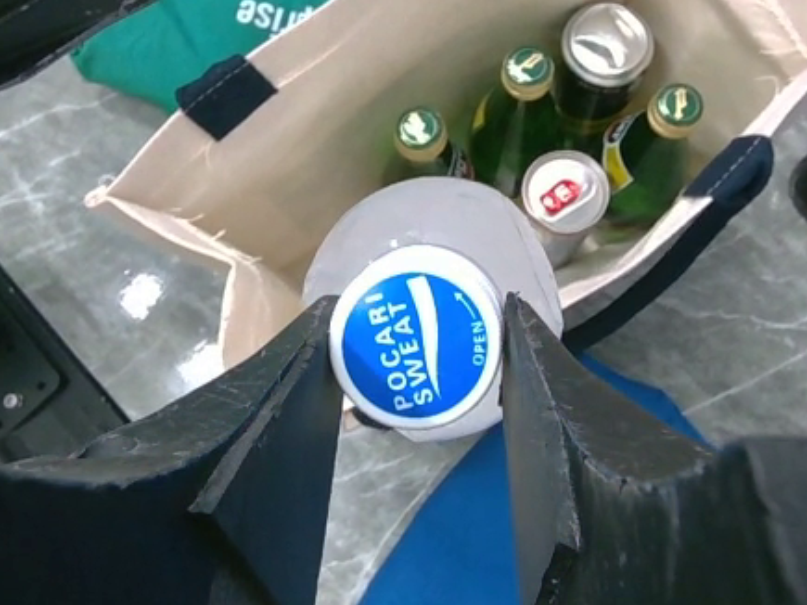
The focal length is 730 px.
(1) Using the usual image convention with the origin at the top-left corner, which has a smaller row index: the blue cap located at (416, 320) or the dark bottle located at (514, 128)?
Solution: the dark bottle
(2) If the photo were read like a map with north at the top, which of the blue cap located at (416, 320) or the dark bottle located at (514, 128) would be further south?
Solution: the blue cap
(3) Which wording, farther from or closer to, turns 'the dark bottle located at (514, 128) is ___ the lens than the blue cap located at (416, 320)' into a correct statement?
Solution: farther from
